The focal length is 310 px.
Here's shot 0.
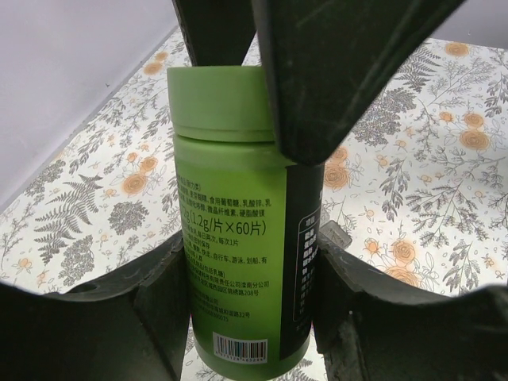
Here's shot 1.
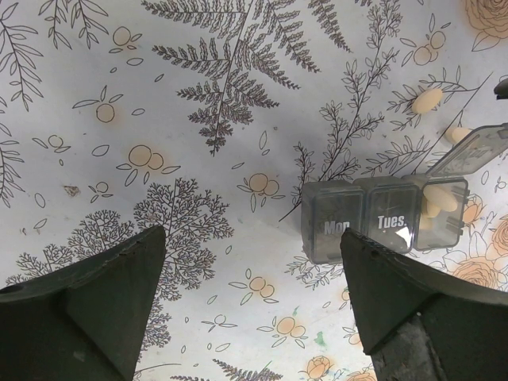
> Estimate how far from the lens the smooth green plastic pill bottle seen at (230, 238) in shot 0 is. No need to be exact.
~9 centimetres
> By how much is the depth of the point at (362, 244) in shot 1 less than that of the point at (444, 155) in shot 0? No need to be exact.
34 centimetres
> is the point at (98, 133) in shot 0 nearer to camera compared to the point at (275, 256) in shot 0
No
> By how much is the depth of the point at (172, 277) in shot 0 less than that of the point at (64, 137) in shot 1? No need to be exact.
4 centimetres
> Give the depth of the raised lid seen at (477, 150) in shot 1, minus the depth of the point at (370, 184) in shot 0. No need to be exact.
-31 centimetres
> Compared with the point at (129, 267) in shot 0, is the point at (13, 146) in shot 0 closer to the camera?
No
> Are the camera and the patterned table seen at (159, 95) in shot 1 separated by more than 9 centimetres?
Yes
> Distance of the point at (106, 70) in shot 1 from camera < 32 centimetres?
Yes
